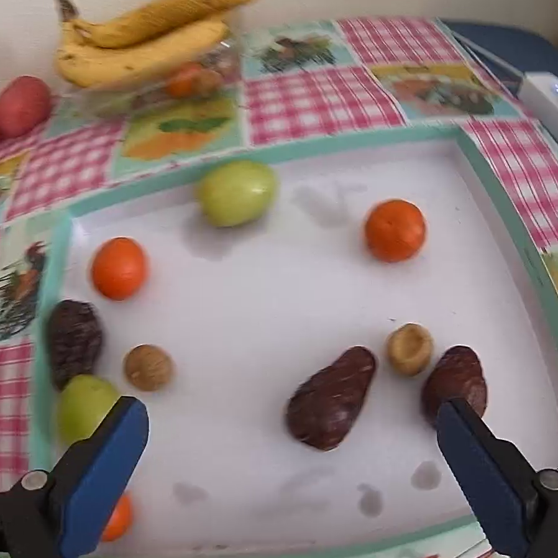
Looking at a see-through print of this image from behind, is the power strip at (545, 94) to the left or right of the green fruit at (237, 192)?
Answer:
left
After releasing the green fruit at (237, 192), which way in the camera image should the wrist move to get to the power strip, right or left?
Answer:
right
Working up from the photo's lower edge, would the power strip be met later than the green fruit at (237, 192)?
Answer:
yes
